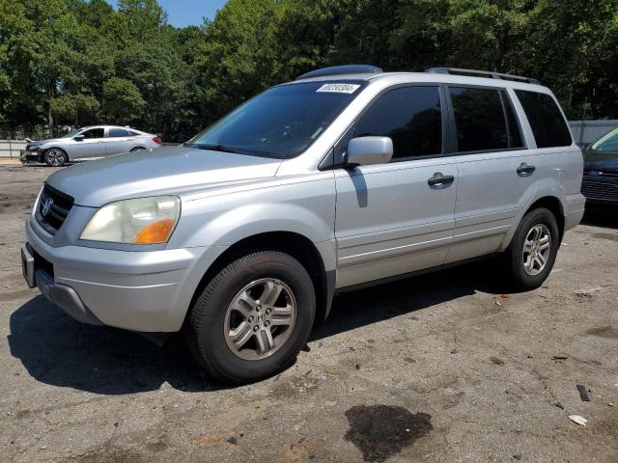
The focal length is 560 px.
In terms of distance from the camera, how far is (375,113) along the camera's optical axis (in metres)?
3.85

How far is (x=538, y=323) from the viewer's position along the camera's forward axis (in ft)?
14.8

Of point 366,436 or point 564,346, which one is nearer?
point 366,436

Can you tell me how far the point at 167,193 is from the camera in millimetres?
3043

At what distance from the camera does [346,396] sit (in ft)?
10.6

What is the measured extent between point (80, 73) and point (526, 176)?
136 feet

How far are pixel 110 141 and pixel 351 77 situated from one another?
1735 centimetres

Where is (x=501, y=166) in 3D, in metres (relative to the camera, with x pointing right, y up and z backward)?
(1.59, 0.54, -4.59)

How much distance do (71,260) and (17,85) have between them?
4324 cm

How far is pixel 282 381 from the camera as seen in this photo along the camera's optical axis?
3.42 meters

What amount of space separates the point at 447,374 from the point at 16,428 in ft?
8.13

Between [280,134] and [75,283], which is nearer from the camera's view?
[75,283]

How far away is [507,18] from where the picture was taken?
19.3m

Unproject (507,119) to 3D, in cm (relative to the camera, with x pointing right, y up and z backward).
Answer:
(173, 98, -485)

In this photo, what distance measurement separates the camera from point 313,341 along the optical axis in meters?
4.03

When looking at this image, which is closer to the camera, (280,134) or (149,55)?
(280,134)

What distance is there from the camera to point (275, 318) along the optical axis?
3.39 meters

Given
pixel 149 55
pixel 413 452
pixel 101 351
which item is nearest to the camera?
pixel 413 452

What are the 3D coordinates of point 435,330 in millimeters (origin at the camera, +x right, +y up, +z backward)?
(985, -768, -4312)

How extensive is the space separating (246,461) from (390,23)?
90.7 ft

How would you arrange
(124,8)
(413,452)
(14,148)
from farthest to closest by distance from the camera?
1. (124,8)
2. (14,148)
3. (413,452)

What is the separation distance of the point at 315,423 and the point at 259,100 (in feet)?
8.82

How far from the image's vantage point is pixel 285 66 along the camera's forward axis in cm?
3853
